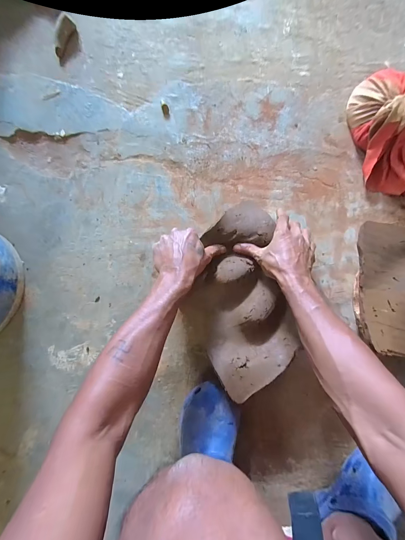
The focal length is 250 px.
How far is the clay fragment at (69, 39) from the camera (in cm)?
60.2
